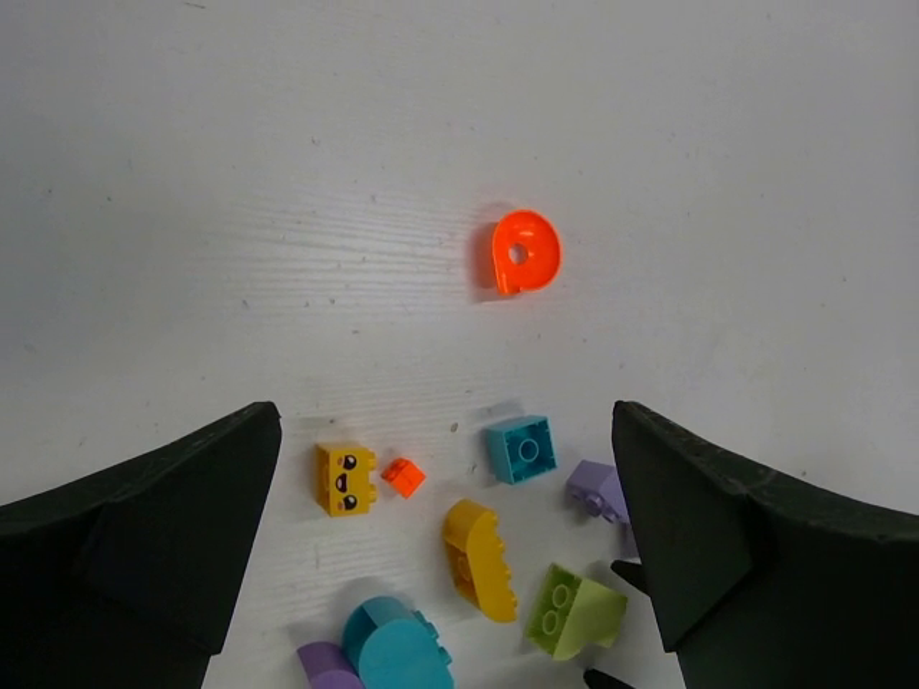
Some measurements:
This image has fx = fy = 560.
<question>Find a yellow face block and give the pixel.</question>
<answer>x=346, y=478</answer>
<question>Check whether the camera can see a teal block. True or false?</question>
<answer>true</answer>
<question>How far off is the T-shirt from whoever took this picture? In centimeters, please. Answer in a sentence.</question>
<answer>I can't find the T-shirt in this picture.</answer>
